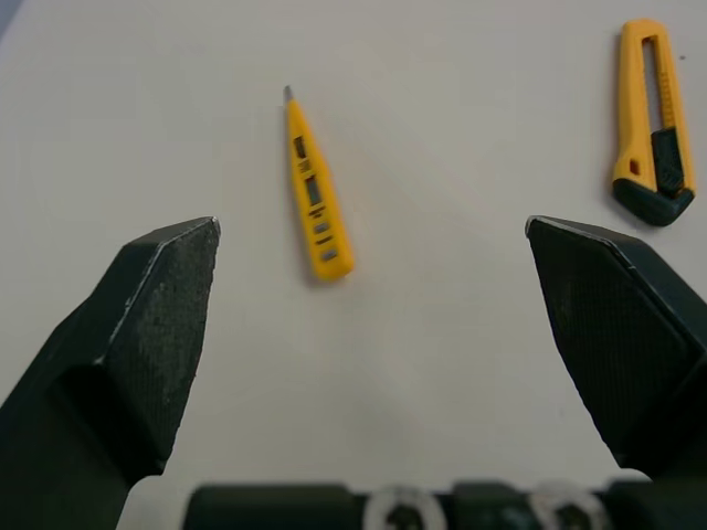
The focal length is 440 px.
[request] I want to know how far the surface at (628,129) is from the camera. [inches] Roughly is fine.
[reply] Somewhere near 8in.
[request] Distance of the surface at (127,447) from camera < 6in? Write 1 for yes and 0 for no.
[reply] 1
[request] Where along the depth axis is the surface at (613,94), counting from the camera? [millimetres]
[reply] 233mm or so.
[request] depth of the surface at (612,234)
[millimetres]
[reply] Roughly 74mm from the viewpoint.
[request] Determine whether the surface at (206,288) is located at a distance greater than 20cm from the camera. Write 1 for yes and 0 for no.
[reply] 0
